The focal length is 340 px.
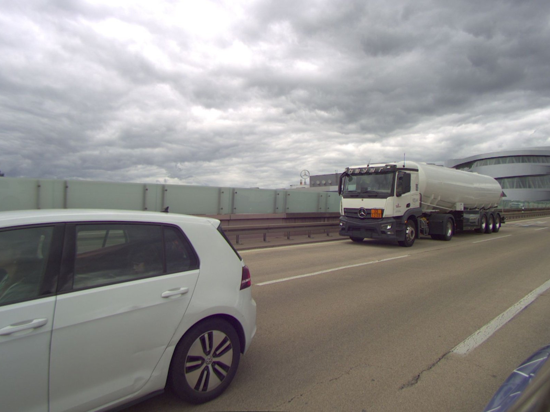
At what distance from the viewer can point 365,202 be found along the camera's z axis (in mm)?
12954

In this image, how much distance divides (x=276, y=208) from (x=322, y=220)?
3.21 m

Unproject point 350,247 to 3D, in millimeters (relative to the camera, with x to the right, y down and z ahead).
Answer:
(2560, 1380, 11937)

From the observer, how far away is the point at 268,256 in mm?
9602

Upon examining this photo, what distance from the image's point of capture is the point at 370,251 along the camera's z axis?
36.5 feet

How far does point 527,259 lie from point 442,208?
15.9ft

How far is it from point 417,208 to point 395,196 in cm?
137

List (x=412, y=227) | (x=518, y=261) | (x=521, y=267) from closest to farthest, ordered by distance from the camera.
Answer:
1. (x=521, y=267)
2. (x=518, y=261)
3. (x=412, y=227)

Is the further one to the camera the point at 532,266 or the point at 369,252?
the point at 369,252

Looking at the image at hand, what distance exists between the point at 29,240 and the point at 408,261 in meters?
8.86

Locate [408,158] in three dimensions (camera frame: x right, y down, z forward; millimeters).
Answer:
(5752, -1968, 15228)

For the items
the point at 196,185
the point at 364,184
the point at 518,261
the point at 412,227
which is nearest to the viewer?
the point at 518,261

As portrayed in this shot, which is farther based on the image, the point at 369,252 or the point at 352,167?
the point at 352,167

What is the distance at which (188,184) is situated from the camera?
38.7 ft

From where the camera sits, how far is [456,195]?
1653 cm

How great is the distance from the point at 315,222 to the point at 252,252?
4.98 metres

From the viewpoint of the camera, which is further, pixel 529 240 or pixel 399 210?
pixel 529 240

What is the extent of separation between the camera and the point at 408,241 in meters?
12.8

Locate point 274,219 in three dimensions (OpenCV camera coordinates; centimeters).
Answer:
(-2, 57, 1485)

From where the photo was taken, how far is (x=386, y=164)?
12741 millimetres

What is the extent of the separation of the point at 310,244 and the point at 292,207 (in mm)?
3379

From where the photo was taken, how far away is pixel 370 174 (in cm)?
1427

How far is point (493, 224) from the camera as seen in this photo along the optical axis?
20.1m
